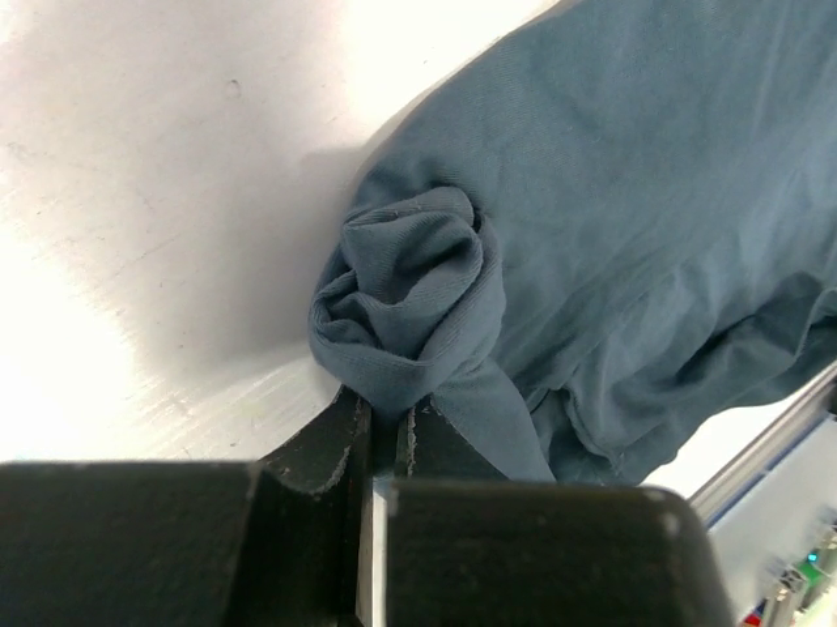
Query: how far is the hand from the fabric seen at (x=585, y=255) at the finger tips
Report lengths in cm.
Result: I'd put it at 7.9 cm.
